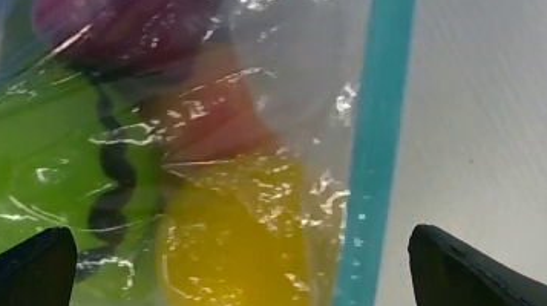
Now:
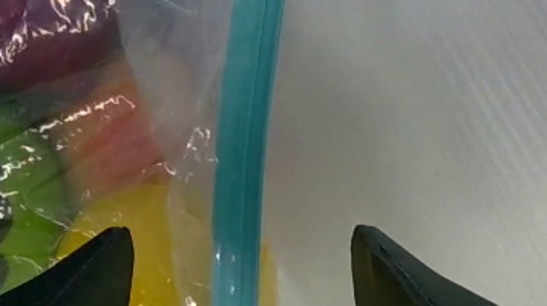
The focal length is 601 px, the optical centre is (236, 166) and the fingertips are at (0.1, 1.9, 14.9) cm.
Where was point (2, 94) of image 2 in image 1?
[129, 71]
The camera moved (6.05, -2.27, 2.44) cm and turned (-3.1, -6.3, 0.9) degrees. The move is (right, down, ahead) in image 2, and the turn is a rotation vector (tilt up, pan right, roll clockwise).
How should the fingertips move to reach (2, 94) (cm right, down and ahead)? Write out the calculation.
Match in image 1: (129, 71)
Lens distortion: small
Corrected for the turn = (129, 71) rotated by (3.1, 6.3, -0.9) degrees = (194, 40)
Disparity in x = 194 - 2 = 192 px
Pixels from centre = 194 - 236 = -42 px
Depth = (focal length × move right - pixels from centre × move ahead) / disparity = (601 × 6.05 - (-42) × 2.44) / 192 = (3636.05 - (-102.48)) / 192 = 3738.53 / 192 = 19.5 cm
Right of the camera = (x - centre x) × depth / focal length = (2 - 236) × 19.5 / 601 = -7.6 cm
Down from the camera = (y - centre y) × depth / focal length = (94 - 166) × 19.5 / 601 = -2.3 cm
From the fingertips = (right, down, depth) - fingertips = (-7.6, -2.3, 19.5) - (0.1, 1.9, 14.9) = (-7.7, -4.2, 4.6) cm
Is that point where the fingertips would close? no
